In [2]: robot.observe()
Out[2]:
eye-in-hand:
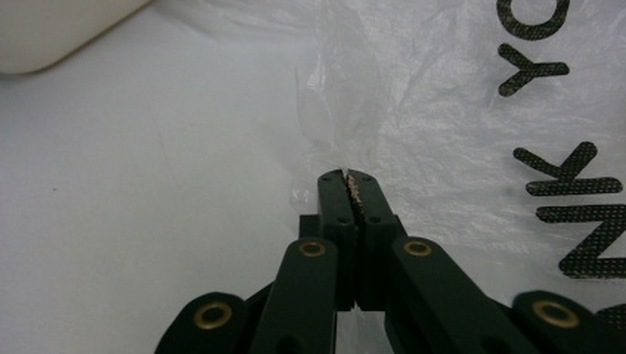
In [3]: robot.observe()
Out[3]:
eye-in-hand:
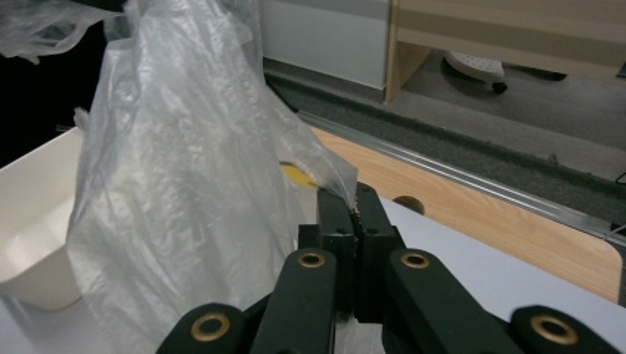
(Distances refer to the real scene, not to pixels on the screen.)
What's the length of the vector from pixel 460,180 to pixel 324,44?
93.9 centimetres
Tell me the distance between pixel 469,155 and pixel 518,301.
110.1 centimetres
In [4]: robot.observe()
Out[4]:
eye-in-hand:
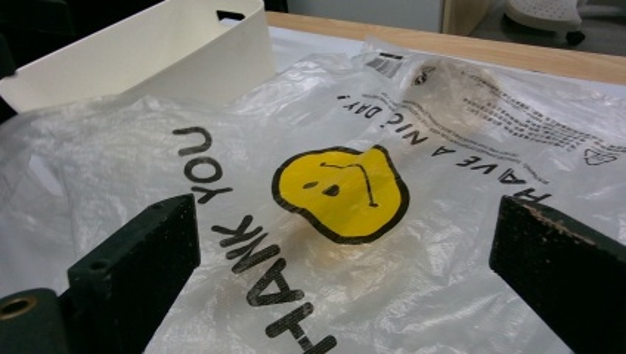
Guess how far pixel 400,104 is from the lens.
28.7 centimetres
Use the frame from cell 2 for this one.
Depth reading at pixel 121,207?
13.4 centimetres
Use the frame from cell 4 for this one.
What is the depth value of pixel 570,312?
6.9 centimetres
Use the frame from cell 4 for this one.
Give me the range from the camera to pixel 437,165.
23.1 centimetres
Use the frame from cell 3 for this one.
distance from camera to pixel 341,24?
148.8 centimetres
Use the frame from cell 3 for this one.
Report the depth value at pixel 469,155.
133.1 centimetres
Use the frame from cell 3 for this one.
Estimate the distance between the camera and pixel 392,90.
161.4 centimetres
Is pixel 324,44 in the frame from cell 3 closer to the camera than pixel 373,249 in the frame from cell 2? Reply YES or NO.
NO
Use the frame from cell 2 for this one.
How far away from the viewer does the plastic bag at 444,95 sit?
13.9 centimetres
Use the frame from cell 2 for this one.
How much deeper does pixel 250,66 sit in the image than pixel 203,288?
5.5 centimetres
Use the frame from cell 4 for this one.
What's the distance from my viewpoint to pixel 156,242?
7.1 centimetres
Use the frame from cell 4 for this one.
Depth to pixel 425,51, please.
44.9 centimetres
